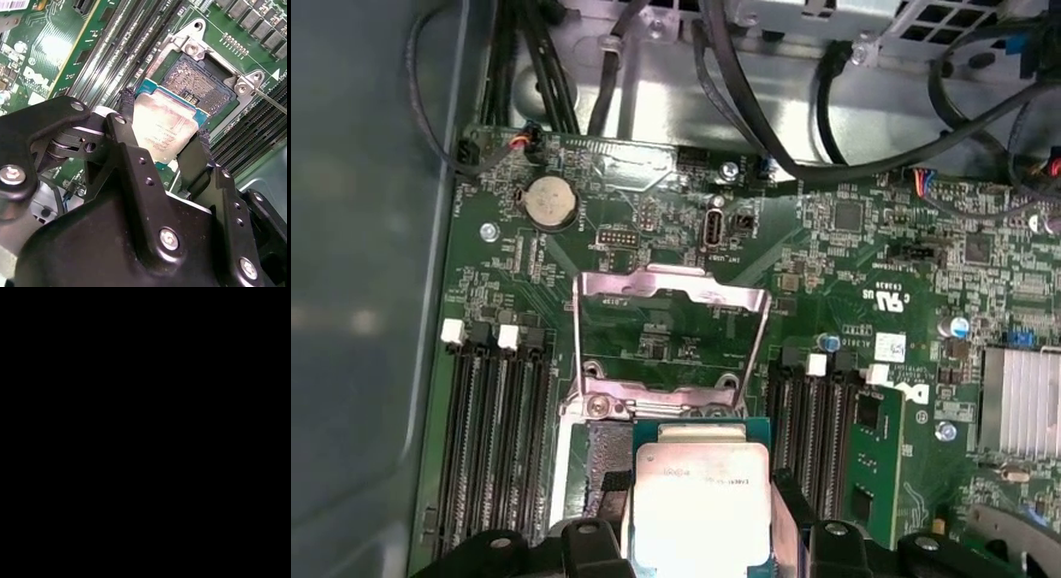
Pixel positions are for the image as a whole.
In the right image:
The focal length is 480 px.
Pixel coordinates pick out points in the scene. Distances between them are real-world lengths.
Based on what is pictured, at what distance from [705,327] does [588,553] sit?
111 mm

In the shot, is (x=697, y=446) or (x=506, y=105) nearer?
(x=697, y=446)

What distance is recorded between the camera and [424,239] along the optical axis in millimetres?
178

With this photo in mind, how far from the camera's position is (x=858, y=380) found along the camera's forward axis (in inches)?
7.37

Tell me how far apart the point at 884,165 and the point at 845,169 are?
1.6cm

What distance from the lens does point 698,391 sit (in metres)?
0.184

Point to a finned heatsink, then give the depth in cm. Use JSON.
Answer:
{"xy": [1019, 404], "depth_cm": 18.8}

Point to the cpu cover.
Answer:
(671,286)

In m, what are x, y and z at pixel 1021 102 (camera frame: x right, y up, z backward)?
(0.137, 0.075, -0.185)

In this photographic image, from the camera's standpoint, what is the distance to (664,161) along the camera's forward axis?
19.8 cm

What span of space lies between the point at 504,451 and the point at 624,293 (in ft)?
0.254

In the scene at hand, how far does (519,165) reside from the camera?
0.639 ft

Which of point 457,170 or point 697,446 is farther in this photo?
point 457,170

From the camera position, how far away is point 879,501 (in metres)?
0.168

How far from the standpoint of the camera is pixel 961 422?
0.651 ft

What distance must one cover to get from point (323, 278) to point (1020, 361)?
9.62 inches

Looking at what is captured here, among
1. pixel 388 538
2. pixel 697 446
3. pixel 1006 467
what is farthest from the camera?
pixel 1006 467

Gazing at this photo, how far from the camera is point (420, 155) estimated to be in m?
0.169

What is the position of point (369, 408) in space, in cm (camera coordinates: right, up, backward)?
(-9.8, -3.7, -15.3)
